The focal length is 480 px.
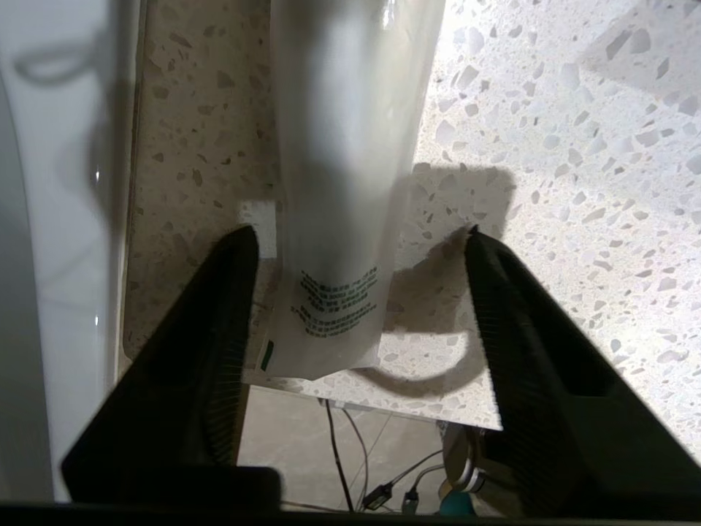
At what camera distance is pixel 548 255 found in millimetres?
133

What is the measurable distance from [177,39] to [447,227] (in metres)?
0.078

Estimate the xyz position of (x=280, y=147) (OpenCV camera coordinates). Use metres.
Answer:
(-0.015, -0.025, 0.103)

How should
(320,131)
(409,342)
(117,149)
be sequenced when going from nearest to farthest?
1. (320,131)
2. (117,149)
3. (409,342)

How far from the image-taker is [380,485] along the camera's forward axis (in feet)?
5.577

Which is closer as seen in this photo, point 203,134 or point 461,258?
point 203,134

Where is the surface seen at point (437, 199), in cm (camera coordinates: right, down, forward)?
(2.2, -1.6, 12.2)

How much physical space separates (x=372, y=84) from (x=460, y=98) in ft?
0.087

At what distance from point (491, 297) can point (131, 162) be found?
0.305 feet

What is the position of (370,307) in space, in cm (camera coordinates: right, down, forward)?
(0.5, 1.2, 12.6)

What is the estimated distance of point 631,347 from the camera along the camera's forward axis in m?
0.153

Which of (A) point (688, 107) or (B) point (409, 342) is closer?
(A) point (688, 107)

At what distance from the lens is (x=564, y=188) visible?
122mm

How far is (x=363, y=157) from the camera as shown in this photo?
100 millimetres

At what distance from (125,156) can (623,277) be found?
14.0 centimetres

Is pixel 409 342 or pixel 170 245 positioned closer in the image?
pixel 170 245

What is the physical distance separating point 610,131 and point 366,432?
5.043 feet

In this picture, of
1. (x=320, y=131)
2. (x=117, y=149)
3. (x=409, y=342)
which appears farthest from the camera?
(x=409, y=342)

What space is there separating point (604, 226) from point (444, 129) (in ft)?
0.173

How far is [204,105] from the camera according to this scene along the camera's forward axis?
10.6cm

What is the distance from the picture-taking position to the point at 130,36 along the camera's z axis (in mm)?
102

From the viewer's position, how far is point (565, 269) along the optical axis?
5.34 inches

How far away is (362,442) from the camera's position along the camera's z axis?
1564 millimetres
